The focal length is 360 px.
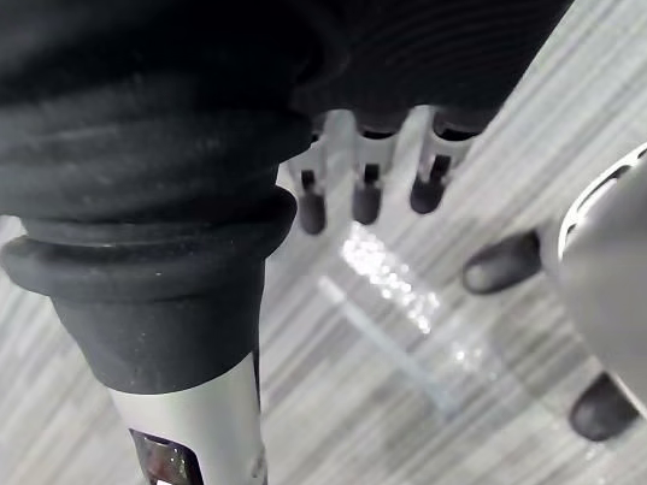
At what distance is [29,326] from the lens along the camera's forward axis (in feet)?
2.854

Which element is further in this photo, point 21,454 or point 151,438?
point 21,454

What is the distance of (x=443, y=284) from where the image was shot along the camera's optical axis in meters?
0.559

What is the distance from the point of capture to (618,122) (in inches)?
19.05

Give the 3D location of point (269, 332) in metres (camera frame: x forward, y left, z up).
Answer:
(0.658, 0.099, -0.166)

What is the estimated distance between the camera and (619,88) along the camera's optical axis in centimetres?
48.5

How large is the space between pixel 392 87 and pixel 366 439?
0.630 meters

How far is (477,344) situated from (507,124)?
0.327m

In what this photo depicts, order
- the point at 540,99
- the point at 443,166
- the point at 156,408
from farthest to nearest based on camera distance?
the point at 540,99, the point at 443,166, the point at 156,408

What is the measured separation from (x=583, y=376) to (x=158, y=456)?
1.944ft

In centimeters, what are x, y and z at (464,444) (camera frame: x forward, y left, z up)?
(53.8, -22.0, -31.6)

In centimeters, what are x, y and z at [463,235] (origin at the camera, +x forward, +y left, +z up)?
(54.4, -21.1, 1.0)

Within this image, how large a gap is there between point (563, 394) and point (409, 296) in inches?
10.07

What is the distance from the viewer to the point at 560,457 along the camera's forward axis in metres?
0.491

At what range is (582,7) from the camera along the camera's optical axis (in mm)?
504

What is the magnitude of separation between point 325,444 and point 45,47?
68.5 centimetres

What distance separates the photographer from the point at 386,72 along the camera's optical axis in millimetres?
75

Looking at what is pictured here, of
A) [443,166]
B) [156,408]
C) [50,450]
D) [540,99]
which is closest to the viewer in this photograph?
[156,408]

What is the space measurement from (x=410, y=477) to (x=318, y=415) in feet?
0.586

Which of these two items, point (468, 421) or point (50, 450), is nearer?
point (468, 421)

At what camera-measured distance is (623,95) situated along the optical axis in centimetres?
48.3

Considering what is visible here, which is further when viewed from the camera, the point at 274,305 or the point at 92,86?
the point at 274,305

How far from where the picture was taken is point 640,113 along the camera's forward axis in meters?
0.477
